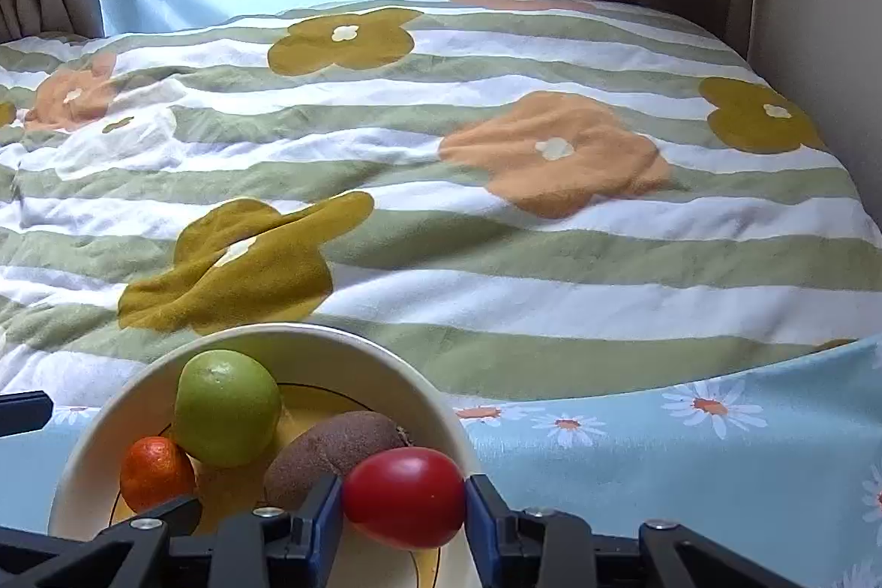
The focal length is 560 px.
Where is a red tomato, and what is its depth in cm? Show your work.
Position in the image: (406, 498)
Endpoints: (403, 447), (403, 547)
Size in the image = 547 − 447 = 100 px
Physical size ≈ 2.5 cm
Depth = focal length × physical size / size in the image = 560 × 2.5 / 100 = 14.0 cm
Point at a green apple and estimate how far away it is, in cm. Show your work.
Position in the image: (227, 400)
Endpoints: (217, 467), (236, 352)
Size in the image = √((236 − 217)² + (467 − 352)²) = 117 px
Physical size ≈ 5.2 cm
Depth = focal length × physical size / size in the image = 560 × 5.2 / 117 = 24.9 cm
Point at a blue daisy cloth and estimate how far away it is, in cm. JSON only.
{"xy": [806, 464], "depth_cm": 23.0}
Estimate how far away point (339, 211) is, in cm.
59.4
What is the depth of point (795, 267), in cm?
49.0
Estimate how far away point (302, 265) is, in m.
0.561
